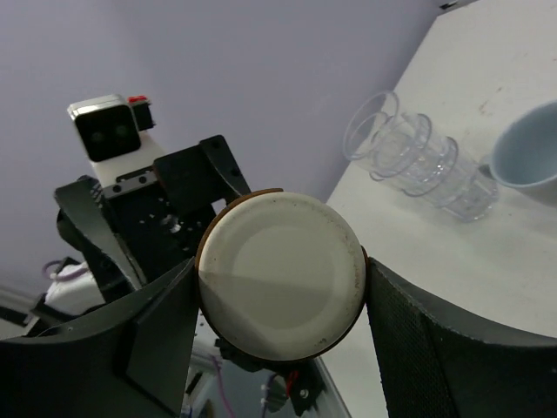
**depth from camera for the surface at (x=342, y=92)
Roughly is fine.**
79 centimeters

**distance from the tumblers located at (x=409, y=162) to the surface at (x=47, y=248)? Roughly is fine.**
75 centimeters

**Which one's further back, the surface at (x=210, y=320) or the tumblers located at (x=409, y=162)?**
The tumblers located at (x=409, y=162)

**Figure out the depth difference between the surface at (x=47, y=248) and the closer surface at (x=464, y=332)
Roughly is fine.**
66 centimeters

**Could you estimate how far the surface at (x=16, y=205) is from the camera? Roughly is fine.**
69 centimeters

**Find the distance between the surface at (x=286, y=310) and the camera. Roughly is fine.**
13 centimeters

